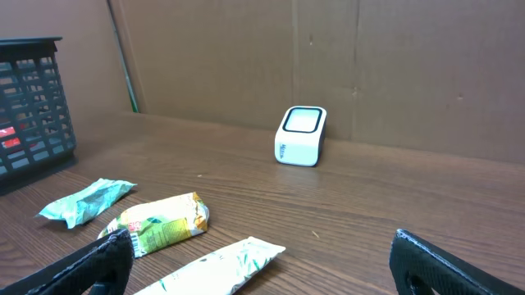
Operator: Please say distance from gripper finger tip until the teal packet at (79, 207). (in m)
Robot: 0.426 meters
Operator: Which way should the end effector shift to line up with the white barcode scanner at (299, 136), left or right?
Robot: Right
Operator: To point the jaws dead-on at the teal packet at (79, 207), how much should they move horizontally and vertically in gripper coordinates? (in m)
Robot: Left: 0.283 meters / down: 0.185 meters
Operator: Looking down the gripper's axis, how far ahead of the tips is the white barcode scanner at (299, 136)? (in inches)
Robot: 16.2 inches
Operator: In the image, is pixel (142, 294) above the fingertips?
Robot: No
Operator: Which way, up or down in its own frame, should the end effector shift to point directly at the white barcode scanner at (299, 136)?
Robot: Down
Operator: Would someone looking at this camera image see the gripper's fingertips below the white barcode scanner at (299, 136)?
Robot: Yes
